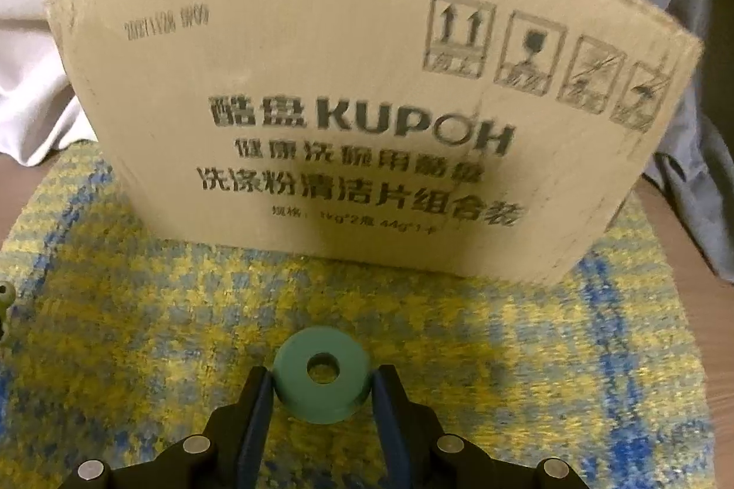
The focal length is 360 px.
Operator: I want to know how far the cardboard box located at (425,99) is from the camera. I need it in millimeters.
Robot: about 96 mm
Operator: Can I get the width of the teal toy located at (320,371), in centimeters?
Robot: about 3.3 cm
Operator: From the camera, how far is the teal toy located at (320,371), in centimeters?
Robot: about 12.8 cm
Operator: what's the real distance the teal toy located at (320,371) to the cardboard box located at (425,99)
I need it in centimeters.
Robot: about 9.8 cm
